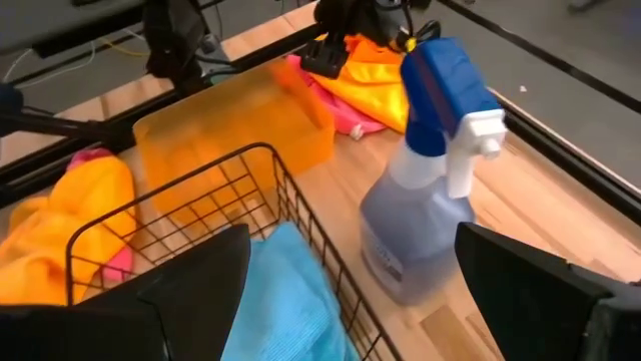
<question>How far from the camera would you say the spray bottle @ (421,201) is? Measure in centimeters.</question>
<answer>25.7 cm</answer>
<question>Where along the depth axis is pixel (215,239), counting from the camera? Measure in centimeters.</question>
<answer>9.0 cm</answer>
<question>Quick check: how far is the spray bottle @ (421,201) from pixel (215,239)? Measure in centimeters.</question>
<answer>19.8 cm</answer>
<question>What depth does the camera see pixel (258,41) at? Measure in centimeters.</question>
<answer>67.5 cm</answer>
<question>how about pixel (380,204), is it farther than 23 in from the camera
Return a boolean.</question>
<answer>False</answer>
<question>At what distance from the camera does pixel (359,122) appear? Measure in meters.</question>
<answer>0.494 m</answer>
